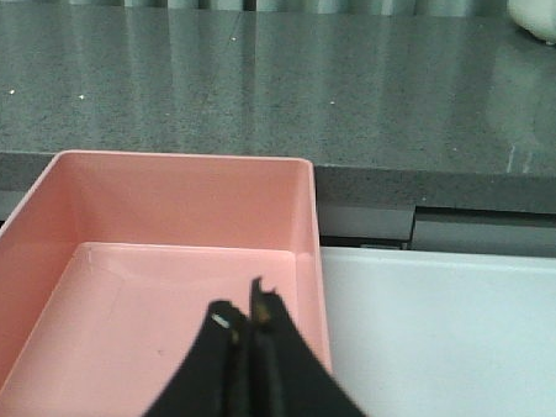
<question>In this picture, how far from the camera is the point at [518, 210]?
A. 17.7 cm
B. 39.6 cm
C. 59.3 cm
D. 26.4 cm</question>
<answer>C</answer>
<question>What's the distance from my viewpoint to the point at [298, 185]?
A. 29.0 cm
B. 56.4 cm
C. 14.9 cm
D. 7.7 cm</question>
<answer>B</answer>
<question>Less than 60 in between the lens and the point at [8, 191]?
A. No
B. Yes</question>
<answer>B</answer>
